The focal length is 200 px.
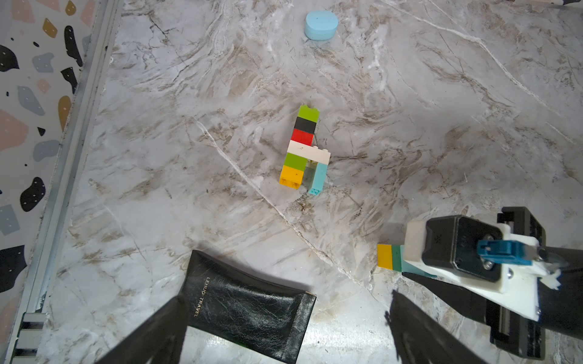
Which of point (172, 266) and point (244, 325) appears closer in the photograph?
point (244, 325)

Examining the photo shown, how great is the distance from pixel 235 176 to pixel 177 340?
0.832ft

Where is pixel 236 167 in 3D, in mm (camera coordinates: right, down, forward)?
(-83, -32, 327)

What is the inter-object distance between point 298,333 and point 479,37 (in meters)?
0.648

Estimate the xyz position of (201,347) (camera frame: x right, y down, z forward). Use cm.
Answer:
(-11.5, 19.6, 27.2)

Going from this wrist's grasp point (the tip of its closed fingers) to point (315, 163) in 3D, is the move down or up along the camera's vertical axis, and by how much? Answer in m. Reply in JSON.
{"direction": "up", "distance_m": 0.087}

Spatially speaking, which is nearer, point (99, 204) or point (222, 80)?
point (99, 204)

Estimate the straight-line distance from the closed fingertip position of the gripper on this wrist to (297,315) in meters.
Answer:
0.211

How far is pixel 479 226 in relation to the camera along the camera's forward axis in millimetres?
119

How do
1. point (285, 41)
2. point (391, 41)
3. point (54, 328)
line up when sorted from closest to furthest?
point (54, 328)
point (285, 41)
point (391, 41)

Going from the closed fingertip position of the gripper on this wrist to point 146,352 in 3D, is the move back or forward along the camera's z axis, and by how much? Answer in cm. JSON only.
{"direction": "back", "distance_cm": 2.7}

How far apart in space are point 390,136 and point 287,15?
0.969 ft

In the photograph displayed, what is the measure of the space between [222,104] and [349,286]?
34.0 centimetres

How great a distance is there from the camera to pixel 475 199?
35.7cm

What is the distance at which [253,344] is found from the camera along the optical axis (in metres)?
0.267

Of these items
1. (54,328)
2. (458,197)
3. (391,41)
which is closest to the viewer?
(54,328)

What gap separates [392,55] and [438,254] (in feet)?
1.370

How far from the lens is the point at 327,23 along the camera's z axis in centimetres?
37.1

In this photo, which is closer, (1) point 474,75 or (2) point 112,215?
(2) point 112,215

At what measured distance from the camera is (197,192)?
31.3cm

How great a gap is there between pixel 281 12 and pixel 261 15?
39 millimetres

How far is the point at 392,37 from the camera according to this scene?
0.415m

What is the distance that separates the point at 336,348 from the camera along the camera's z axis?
287mm

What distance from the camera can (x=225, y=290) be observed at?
0.878 feet

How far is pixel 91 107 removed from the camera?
13.21 inches

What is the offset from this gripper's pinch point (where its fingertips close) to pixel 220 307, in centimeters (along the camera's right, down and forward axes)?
(-8.8, 9.3, 17.0)

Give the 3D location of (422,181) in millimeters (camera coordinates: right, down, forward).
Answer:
(232, -13, 354)
